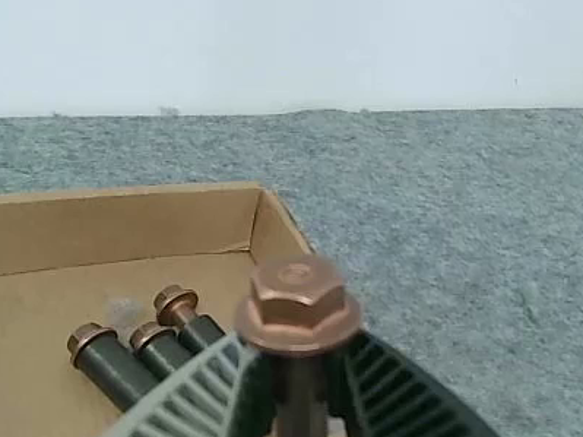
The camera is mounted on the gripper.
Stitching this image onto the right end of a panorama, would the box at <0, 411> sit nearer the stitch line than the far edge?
yes
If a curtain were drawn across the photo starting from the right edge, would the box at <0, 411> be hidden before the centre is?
no
